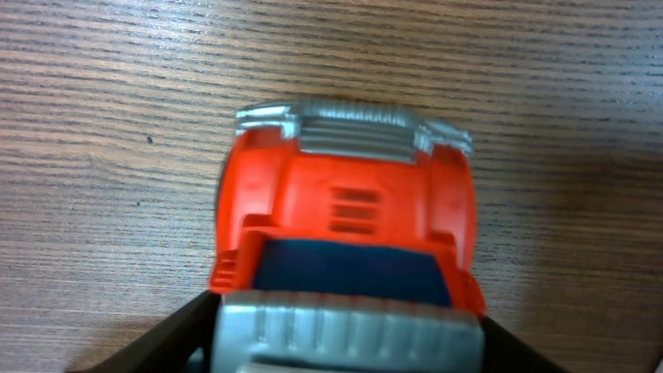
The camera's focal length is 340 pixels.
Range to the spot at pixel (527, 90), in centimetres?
It's about 9.6 cm away.
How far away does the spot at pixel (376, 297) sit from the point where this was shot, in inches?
Somewhere near 2.7 in.
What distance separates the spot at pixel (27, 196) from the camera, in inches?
4.5 in from the camera.
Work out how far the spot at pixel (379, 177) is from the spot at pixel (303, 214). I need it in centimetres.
approx 2.0 cm
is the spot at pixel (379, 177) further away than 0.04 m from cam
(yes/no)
yes
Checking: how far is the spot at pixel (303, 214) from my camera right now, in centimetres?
Maybe 7.8 cm.
